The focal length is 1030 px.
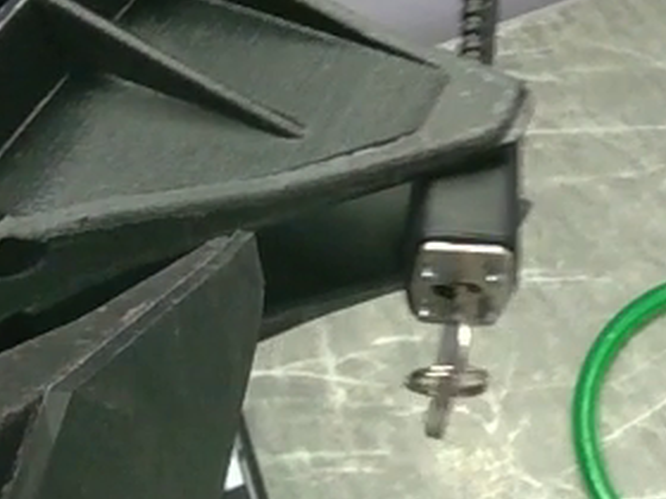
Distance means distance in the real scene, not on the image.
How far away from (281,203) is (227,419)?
39 mm

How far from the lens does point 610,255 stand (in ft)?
1.928

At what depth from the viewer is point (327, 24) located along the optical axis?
18.0 cm

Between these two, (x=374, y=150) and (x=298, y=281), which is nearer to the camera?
(x=374, y=150)

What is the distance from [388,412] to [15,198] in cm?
41.1

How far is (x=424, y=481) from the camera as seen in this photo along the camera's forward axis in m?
0.542

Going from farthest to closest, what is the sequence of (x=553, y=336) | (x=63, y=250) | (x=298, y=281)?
(x=553, y=336), (x=298, y=281), (x=63, y=250)

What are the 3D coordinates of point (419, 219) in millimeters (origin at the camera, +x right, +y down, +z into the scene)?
(14, -5, 168)

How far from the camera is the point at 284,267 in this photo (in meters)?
0.202

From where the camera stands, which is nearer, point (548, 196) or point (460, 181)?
point (460, 181)

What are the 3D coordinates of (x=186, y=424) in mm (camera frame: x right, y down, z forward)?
(-16, 20, 125)

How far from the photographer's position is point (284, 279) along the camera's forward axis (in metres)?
0.202

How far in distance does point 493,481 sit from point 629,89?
27.0 centimetres

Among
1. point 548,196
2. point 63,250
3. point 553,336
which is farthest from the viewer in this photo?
point 548,196

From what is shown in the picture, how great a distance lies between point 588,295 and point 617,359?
1.67 inches

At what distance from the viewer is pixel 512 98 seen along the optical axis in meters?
0.167

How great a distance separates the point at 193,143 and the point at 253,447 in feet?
1.361

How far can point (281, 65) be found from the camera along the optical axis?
0.179 m

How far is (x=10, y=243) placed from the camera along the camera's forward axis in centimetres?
15.9

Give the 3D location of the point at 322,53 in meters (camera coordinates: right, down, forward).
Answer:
(-0.002, -0.034, 0.179)

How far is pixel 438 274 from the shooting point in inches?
6.78

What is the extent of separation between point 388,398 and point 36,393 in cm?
48.3
